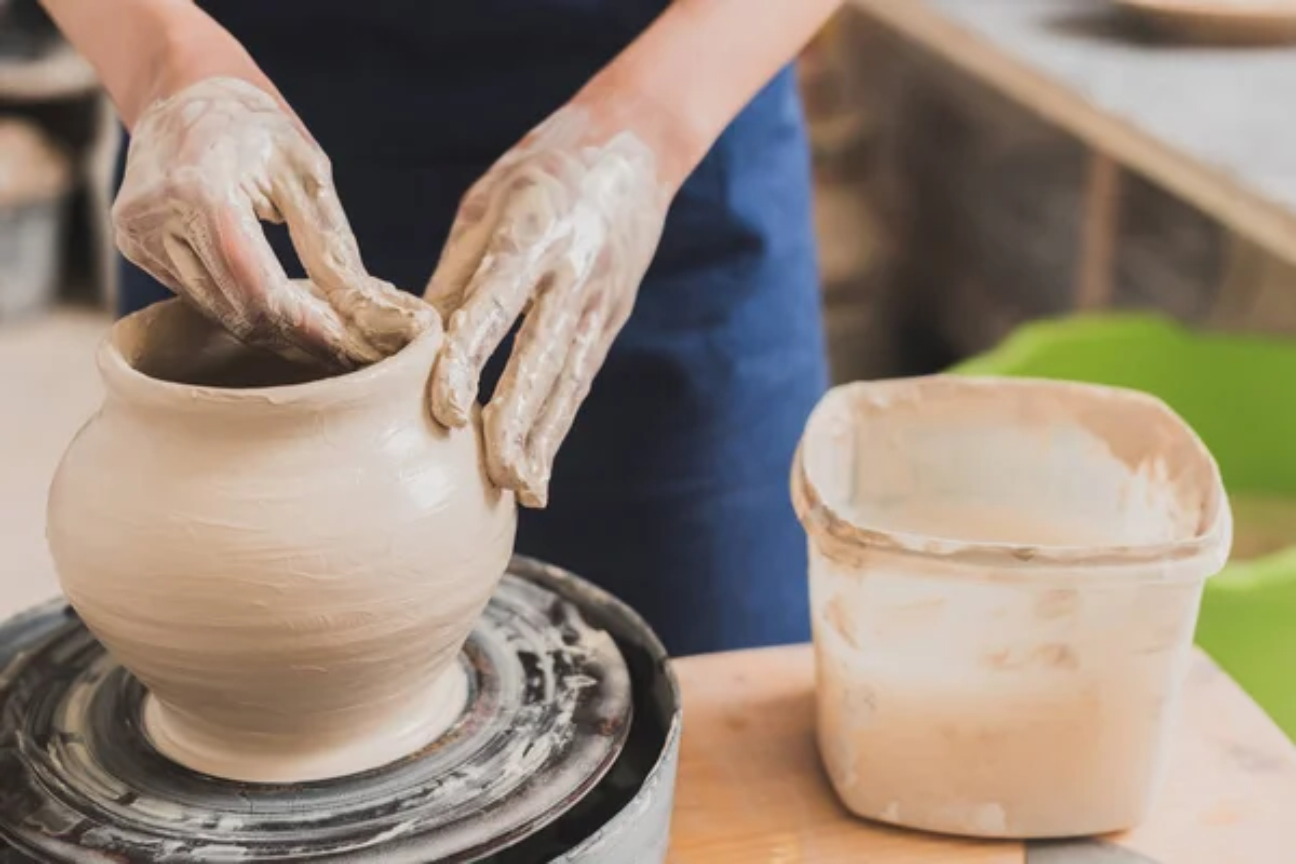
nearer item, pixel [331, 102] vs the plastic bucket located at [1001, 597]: the plastic bucket located at [1001, 597]
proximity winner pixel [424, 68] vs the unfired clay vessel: the unfired clay vessel
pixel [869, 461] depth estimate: 3.9 feet
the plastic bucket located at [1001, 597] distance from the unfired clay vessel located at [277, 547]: 1.0 feet
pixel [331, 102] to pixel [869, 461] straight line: 1.3 feet
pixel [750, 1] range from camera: 4.1 feet
